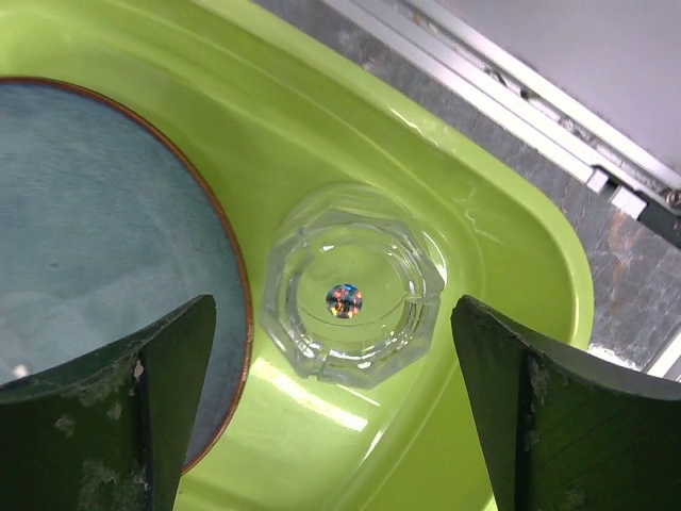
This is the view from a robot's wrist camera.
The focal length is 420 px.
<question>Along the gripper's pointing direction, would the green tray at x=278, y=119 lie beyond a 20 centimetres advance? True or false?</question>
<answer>false</answer>
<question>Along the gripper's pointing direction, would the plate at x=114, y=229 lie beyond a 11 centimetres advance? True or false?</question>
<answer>false</answer>
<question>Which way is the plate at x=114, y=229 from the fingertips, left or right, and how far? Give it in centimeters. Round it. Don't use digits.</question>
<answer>eleven centimetres to the left</answer>
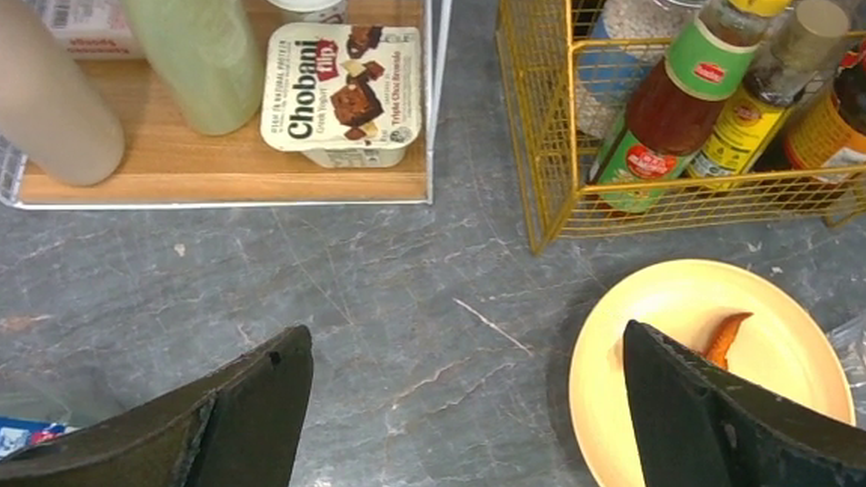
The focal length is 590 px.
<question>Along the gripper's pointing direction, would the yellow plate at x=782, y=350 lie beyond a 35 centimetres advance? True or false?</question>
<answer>false</answer>
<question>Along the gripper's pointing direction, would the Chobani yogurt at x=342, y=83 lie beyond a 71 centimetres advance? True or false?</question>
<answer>false</answer>
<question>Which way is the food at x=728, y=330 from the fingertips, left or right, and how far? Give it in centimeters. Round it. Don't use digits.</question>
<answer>nineteen centimetres to the right</answer>
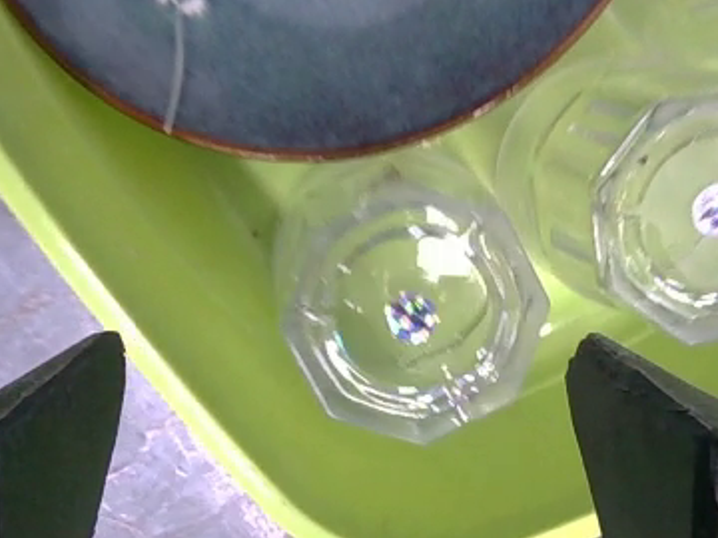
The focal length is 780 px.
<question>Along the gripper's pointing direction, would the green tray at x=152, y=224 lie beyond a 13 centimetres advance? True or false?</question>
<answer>false</answer>
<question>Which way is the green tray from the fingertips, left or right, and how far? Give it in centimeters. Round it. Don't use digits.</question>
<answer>six centimetres to the left</answer>
